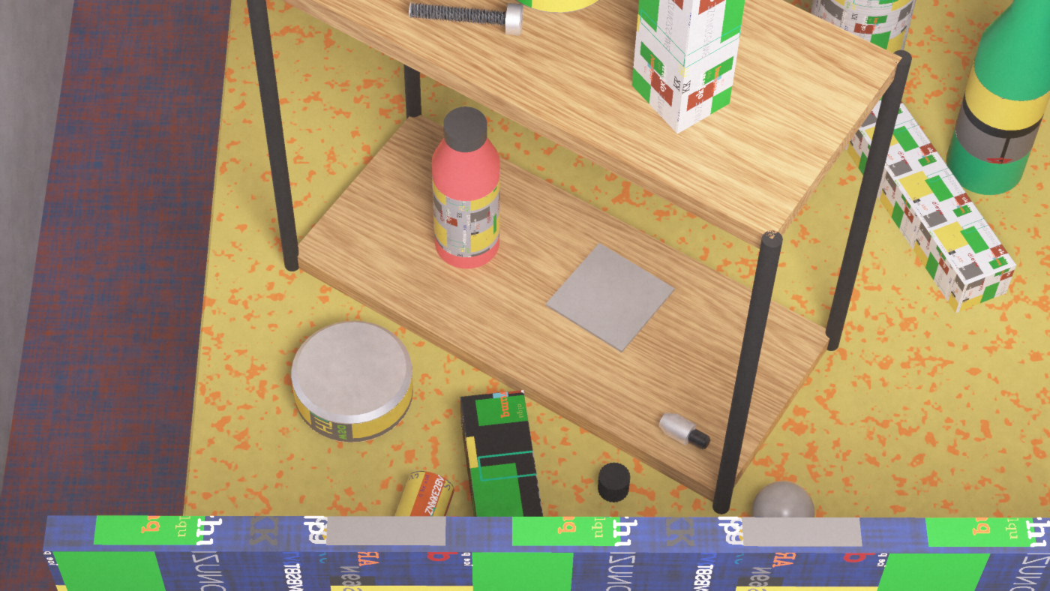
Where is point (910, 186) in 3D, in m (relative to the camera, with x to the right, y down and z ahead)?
(0.287, -0.081, 1.595)

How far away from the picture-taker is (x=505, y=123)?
167.2 centimetres

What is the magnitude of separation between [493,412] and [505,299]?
0.111 meters

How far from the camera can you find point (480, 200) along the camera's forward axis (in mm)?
1510

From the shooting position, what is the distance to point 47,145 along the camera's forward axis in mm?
2514

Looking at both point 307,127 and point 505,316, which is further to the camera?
point 307,127

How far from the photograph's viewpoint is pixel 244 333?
5.125ft

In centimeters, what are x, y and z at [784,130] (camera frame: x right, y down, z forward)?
(15.3, -9.7, 126.1)

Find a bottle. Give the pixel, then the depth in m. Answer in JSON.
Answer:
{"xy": [466, 191], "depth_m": 1.497}

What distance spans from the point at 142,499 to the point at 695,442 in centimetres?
96.2

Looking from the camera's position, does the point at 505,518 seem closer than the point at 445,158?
Yes

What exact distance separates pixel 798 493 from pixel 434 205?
1.087 feet

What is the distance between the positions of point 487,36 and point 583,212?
33.0cm

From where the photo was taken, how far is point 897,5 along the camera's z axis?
62.42 inches

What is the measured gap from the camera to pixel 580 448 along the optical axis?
59.56 inches

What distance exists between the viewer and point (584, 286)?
156.7 cm

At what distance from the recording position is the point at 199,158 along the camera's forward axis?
253.5 cm

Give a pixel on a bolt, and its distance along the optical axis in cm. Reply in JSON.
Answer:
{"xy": [472, 15], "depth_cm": 129.1}

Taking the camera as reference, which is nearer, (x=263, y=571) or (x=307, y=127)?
(x=263, y=571)
